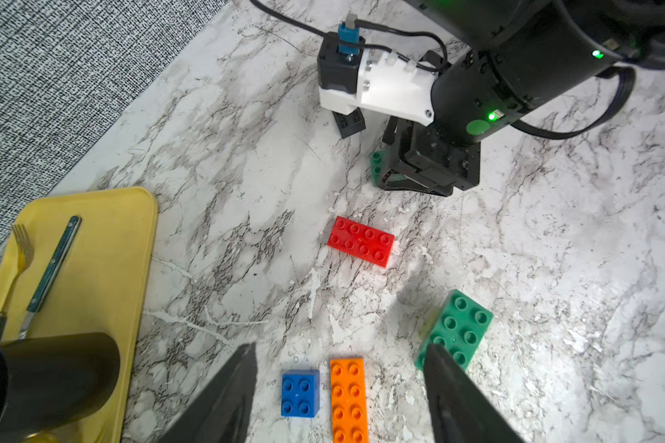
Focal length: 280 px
What's the spacing between the jaw tips and the blue brick at x=300, y=392? No need to be exact. Tell me briefly. I'd put it at 19 cm.
